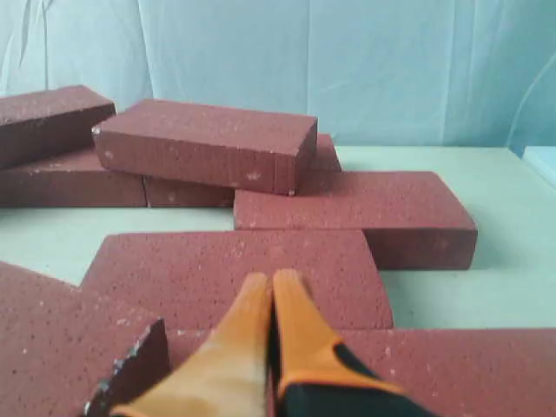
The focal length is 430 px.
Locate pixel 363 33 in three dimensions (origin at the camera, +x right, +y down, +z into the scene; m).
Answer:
(0.126, -0.228, 0.626)

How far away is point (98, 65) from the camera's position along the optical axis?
663 millimetres

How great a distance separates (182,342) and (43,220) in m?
0.298

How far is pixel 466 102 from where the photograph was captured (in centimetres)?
67.3

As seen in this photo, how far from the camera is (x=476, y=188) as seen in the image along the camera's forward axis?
57.5 centimetres

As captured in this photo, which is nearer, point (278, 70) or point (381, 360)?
point (381, 360)

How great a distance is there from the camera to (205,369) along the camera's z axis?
2.80 inches

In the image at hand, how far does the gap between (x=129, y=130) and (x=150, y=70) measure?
0.749 feet

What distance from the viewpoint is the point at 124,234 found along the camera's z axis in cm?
39.0

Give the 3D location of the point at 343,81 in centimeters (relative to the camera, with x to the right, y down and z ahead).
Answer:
(10.3, -16.8, 66.1)

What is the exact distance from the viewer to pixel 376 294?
1.083 ft

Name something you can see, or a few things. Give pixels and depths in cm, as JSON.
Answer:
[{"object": "flat brick", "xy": [174, 269], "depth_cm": 35.2}]

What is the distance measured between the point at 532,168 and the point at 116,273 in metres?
0.581

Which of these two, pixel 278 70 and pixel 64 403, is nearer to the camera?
pixel 64 403

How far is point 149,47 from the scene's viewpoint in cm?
64.6

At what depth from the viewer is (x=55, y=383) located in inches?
7.96

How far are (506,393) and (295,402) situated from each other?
0.843 feet
